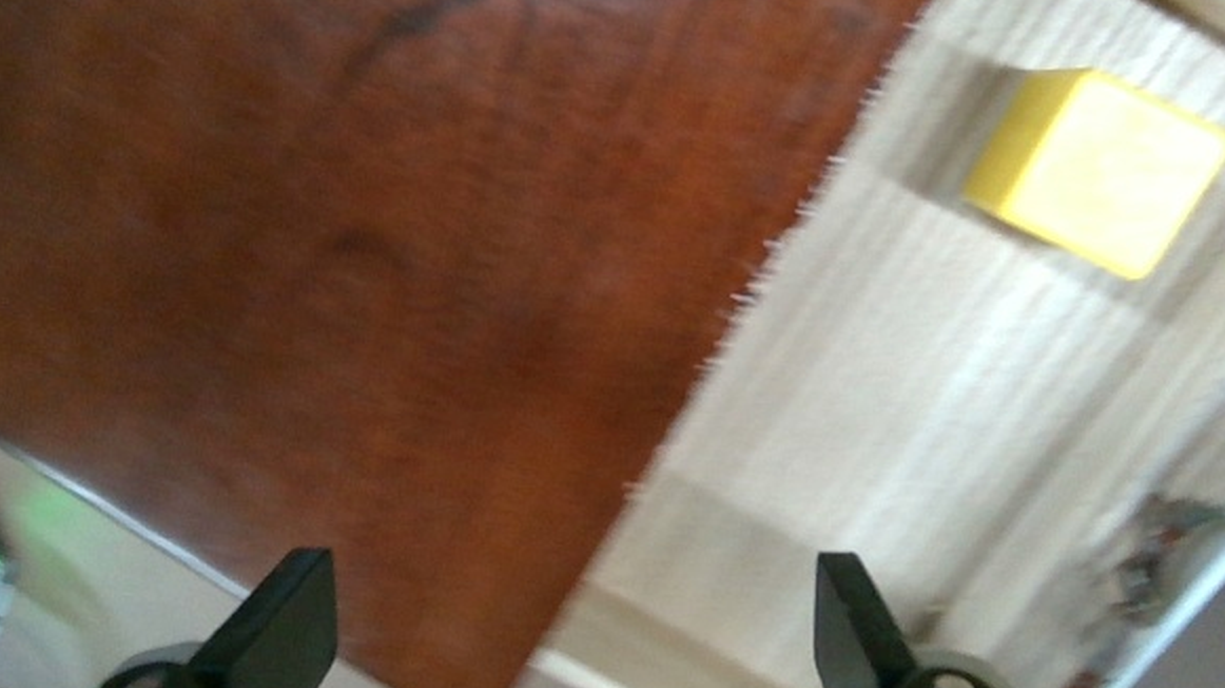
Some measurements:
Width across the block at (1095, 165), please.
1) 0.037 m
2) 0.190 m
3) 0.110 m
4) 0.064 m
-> 4
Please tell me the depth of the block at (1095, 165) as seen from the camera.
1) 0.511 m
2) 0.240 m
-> 2
